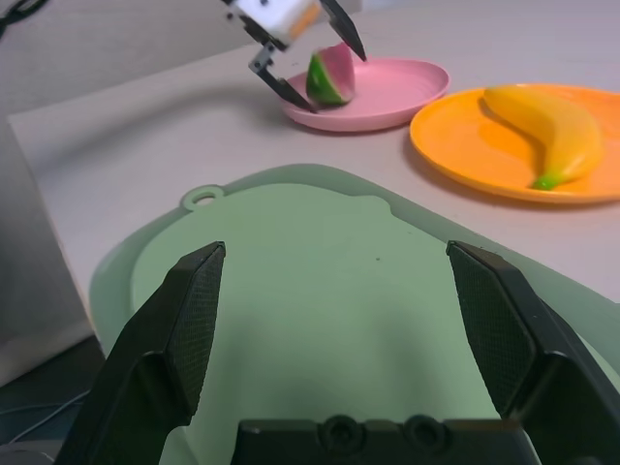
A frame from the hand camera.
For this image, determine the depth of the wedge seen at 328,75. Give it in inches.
Approximately 15.9 in.
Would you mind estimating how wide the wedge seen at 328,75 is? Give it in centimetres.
It measures about 5.6 cm.
